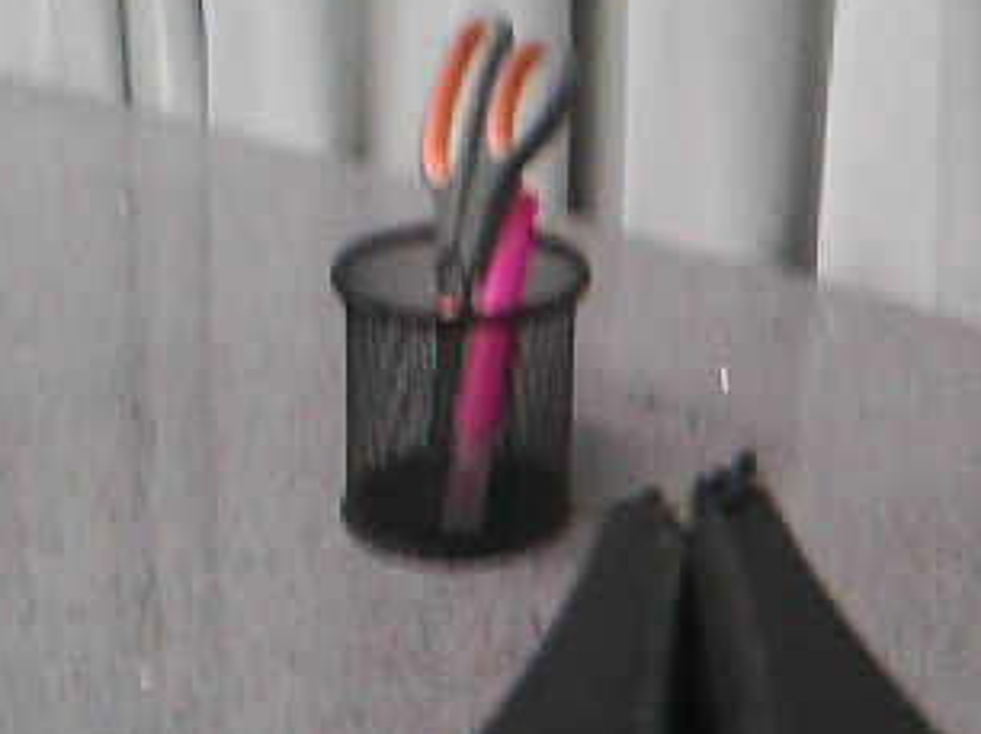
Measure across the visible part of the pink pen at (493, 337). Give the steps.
True size ~ 12.0 cm
Edges: (459, 534), (518, 193)
Size in pixels = sqrt((518 - 459)**2 + (534 - 193)**2) = 346 px
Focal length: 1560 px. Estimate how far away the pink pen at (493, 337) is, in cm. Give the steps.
Distance = focal length * true size / size in pixels = 1560 * 12.0 / 346 = 54.1 cm
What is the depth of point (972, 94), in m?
0.743
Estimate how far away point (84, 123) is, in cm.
97.9
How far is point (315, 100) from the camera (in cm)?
95.0
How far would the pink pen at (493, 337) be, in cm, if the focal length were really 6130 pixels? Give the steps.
Distance = focal length * true size / size in pixels = 6130 * 12.0 / 346 = 212.6 cm
